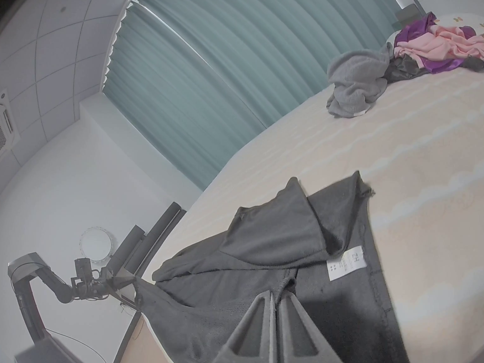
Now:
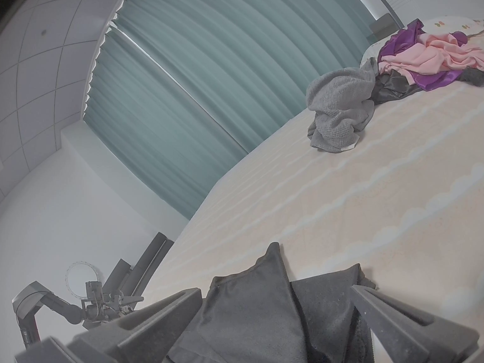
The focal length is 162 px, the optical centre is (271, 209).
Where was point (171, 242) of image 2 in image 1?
[185, 211]
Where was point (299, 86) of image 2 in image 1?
[320, 63]
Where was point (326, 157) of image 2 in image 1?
[341, 121]
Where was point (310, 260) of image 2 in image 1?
[322, 184]
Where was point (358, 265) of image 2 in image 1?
[357, 172]
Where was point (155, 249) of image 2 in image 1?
[168, 218]
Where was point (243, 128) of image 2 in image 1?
[263, 104]
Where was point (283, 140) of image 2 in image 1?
[303, 113]
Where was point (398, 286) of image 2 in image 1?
[389, 189]
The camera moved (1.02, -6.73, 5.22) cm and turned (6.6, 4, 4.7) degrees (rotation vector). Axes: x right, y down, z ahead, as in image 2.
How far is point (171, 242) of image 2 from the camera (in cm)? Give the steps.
In image 1: (185, 211)
Lens distortion: too large to triangulate
Estimated depth ~ 220.1 cm
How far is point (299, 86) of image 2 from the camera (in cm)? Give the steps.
In image 1: (320, 63)
Lens distortion: too large to triangulate
Estimated depth ~ 116.3 cm
